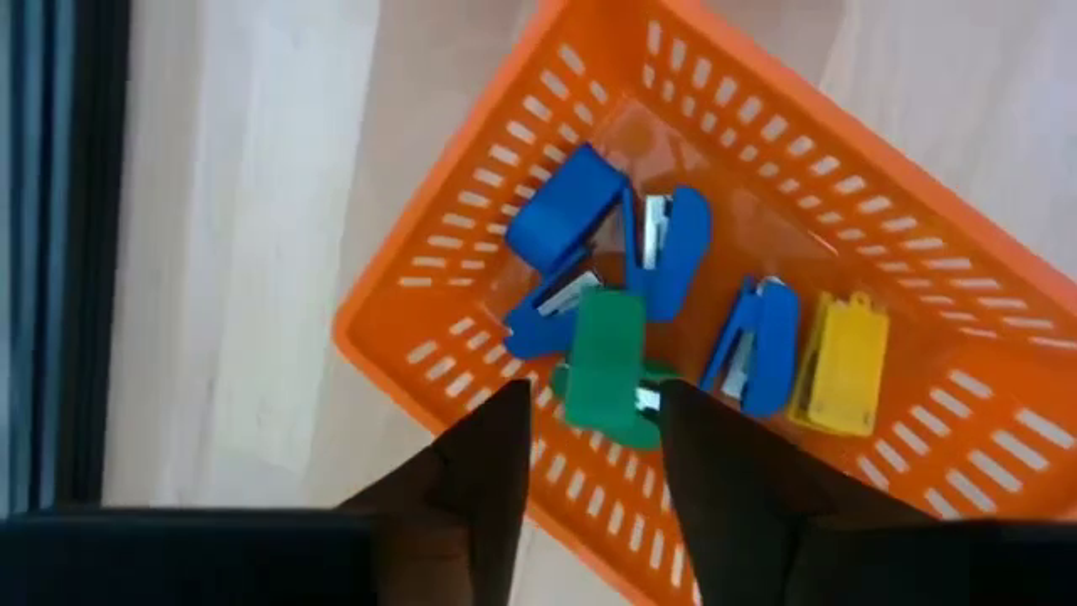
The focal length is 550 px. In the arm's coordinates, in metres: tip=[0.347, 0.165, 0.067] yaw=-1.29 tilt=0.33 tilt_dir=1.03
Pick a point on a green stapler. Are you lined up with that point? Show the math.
Green stapler: at (603, 364)
Spot straight below the gripper: (612, 368)
Offset right in the picture ≈ -0.002 m
Offset up in the picture ≈ 0.001 m
Picture right, in the arm's axes = (cos(yaw), sin(yaw)) = (cos(-1.29), sin(-1.29)) = (0.277, -0.961)
Picture up, in the arm's axes = (-sin(yaw), cos(yaw)) = (0.961, 0.277)
Move = offset right × picture right + offset up × picture up = -0.002 × (0.277, -0.961) + 0.001 × (0.961, 0.277) = (0.000, 0.002) m
Target = tip + move = (0.347, 0.165) + (0.000, 0.002) = (0.347, 0.167) m
Length of the move = √(0.000² + 0.002²) = 0.002 m
Lined up (within 0.02 m)? 0.002 < 0.02, so yes
